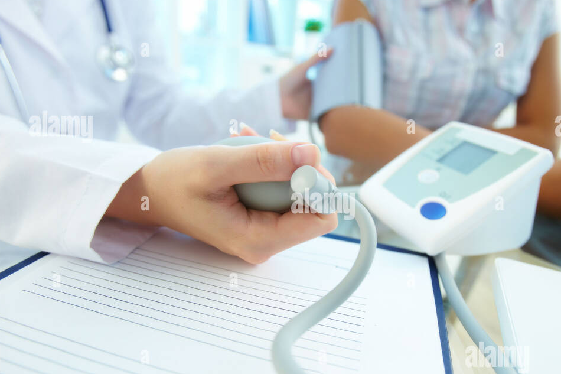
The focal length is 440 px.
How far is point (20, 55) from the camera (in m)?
0.41
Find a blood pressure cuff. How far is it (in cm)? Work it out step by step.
Location: (349, 69)
Edges: (317, 120), (368, 22)
Size in pixels = sqrt((368 - 317)**2 + (120 - 22)**2) = 110 px
True size ~ 13.0 cm
Distance from the camera = focal length * true size / size in pixels = 440 * 13.0 / 110 = 52.0 cm
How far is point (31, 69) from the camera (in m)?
0.42
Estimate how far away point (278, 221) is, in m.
0.27
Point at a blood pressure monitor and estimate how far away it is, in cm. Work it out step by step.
Location: (460, 191)
Edges: (362, 200), (538, 182)
Size in pixels = sqrt((538 - 362)**2 + (200 - 182)**2) = 177 px
True size ~ 13.9 cm
Distance from the camera = focal length * true size / size in pixels = 440 * 13.9 / 177 = 34.6 cm
